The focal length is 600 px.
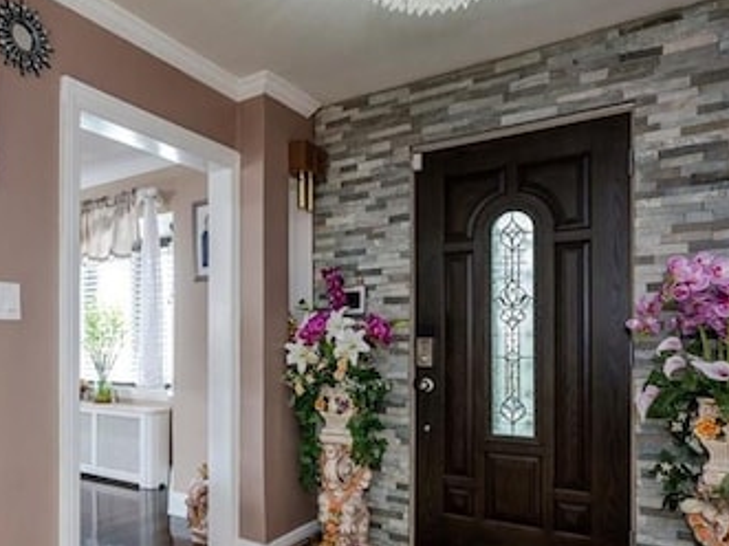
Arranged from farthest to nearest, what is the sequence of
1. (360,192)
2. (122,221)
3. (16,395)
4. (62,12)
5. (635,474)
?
(122,221)
(360,192)
(635,474)
(62,12)
(16,395)

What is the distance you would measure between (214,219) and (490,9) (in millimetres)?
1593

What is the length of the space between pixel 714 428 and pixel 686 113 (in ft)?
4.37

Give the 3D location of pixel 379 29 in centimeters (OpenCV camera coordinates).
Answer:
(3, -108, 291)

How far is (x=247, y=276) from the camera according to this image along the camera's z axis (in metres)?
3.22

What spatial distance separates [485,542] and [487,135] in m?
2.06

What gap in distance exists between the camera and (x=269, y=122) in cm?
334

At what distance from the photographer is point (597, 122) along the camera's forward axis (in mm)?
3136

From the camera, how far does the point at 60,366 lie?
6.88 feet

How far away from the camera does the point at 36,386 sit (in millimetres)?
2000

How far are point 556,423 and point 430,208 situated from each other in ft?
4.13

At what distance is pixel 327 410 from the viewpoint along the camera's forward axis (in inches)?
121

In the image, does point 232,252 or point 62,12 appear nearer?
point 62,12

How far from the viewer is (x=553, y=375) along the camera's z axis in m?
3.06

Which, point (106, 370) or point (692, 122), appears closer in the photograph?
point (692, 122)

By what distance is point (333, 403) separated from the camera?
307cm

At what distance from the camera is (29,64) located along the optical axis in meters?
2.10

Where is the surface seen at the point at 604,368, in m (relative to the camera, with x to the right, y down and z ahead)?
(1.05, 0.46, 2.98)

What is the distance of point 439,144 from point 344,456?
5.66 feet

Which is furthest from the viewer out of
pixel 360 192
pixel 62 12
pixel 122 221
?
pixel 122 221

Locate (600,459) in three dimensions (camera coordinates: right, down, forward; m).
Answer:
(1.05, 0.87, 2.94)

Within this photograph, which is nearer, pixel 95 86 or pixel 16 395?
pixel 16 395

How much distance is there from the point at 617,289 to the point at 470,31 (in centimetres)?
134
